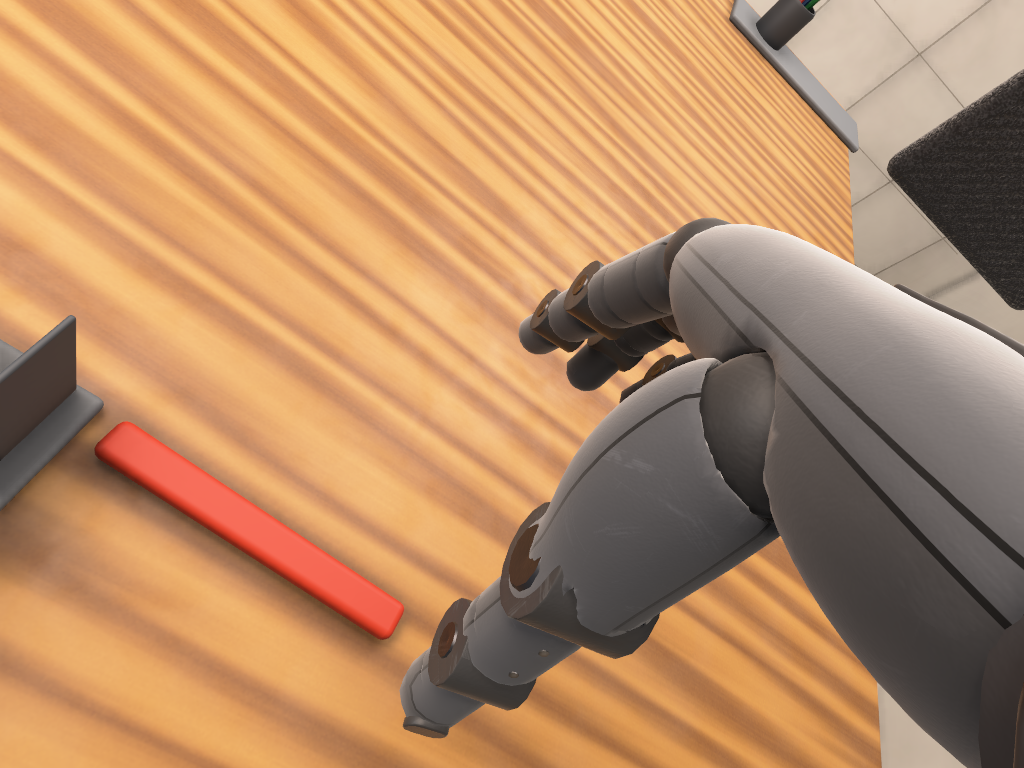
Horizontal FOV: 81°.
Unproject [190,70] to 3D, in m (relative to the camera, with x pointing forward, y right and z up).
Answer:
(0.417, -0.225, 0.220)

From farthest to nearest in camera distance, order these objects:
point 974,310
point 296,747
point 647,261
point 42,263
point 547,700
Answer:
point 974,310, point 547,700, point 42,263, point 296,747, point 647,261

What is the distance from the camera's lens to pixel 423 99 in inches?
21.40

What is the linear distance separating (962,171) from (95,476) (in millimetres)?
1468

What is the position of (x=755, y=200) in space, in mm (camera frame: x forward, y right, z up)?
(863, 353, 266)

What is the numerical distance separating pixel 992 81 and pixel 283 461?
2.430 meters

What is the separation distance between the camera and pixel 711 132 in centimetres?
87.3

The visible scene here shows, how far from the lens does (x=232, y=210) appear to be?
1.285 ft

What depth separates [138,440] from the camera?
0.297 m

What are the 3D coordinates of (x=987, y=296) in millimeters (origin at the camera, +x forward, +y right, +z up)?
(2198, 1756, 323)

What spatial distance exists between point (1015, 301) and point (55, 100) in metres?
1.690

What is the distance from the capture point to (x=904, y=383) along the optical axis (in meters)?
0.065

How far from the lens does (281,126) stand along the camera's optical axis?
17.38 inches

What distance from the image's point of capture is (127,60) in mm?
393

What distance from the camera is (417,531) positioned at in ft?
1.224

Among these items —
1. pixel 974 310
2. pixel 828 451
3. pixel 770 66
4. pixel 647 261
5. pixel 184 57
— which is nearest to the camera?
pixel 828 451

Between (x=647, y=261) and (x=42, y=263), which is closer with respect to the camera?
(x=647, y=261)

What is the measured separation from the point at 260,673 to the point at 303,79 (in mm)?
426

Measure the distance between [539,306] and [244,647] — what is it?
9.20 inches

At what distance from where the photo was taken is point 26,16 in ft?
1.204

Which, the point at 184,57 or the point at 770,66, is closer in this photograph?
the point at 184,57

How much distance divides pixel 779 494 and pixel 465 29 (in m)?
0.680

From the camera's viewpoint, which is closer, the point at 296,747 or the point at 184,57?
the point at 296,747
